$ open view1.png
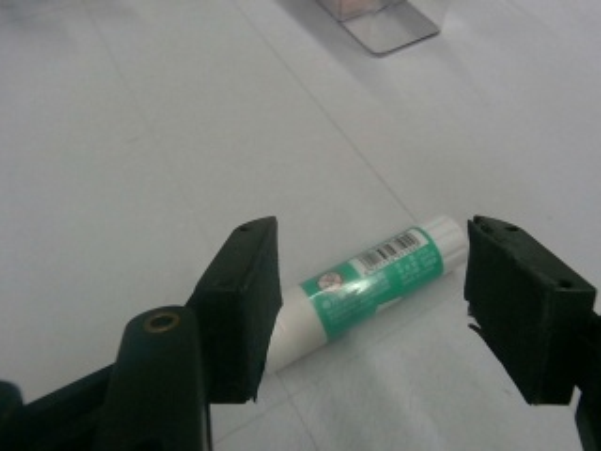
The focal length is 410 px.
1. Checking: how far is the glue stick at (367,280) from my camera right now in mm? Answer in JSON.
{"answer_mm": 157}
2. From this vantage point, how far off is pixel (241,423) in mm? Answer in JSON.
{"answer_mm": 158}
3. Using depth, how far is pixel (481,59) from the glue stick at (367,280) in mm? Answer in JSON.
{"answer_mm": 189}
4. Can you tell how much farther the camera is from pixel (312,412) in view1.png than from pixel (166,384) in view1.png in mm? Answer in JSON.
{"answer_mm": 102}
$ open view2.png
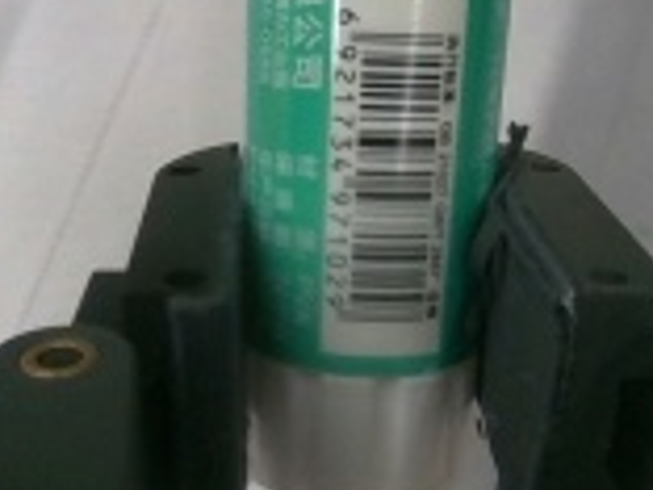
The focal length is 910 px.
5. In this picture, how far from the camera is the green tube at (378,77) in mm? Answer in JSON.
{"answer_mm": 91}
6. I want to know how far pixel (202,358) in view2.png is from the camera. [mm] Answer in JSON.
{"answer_mm": 81}
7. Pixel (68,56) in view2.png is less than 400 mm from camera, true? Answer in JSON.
{"answer": true}
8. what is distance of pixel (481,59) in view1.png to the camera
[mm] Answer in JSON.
{"answer_mm": 257}
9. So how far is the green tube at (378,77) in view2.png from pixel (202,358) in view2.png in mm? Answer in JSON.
{"answer_mm": 32}
